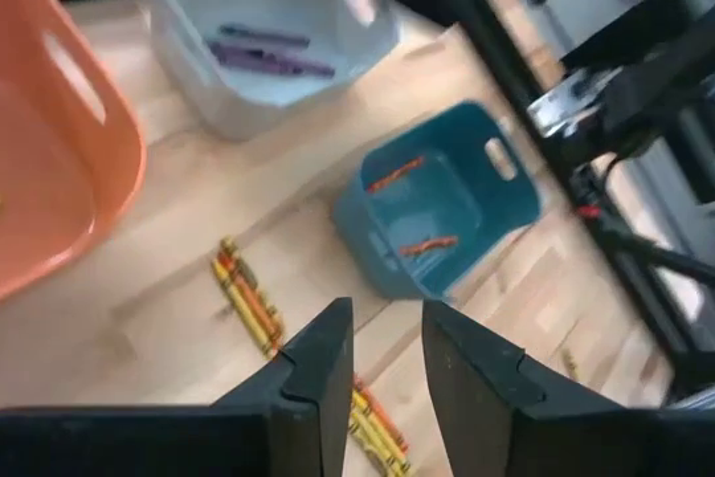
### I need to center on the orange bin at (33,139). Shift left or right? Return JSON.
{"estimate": "left"}

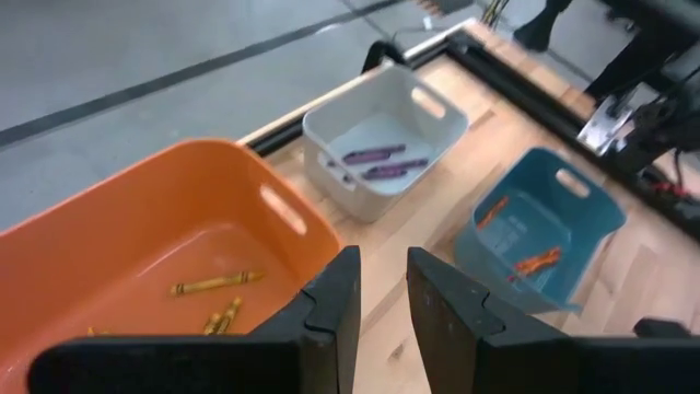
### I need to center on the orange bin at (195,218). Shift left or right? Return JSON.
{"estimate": "left"}

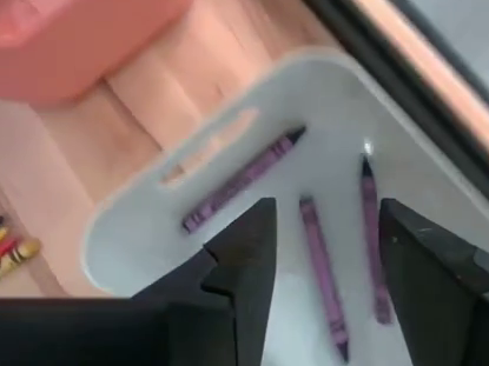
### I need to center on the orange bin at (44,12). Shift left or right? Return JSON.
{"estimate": "left"}

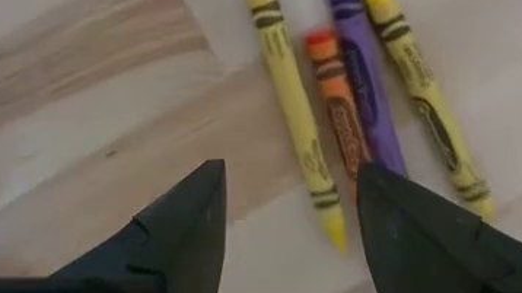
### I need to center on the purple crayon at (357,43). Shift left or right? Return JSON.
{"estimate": "right"}

